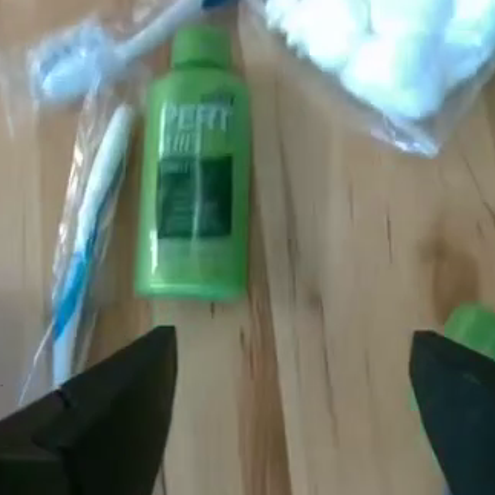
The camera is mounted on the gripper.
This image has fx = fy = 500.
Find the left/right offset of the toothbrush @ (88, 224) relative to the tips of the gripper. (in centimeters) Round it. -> Left 7 cm
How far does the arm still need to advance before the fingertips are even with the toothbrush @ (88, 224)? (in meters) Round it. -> 0.09 m
